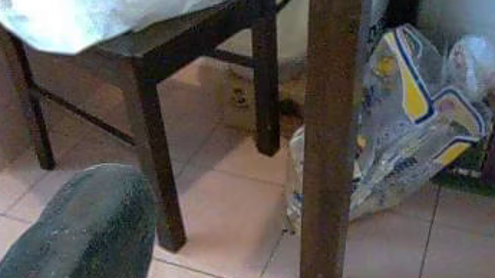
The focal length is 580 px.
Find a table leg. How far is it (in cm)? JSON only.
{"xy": [337, 30], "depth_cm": 63.3}
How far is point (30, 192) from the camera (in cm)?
111.4
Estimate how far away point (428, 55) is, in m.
1.018
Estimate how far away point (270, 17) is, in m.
1.045
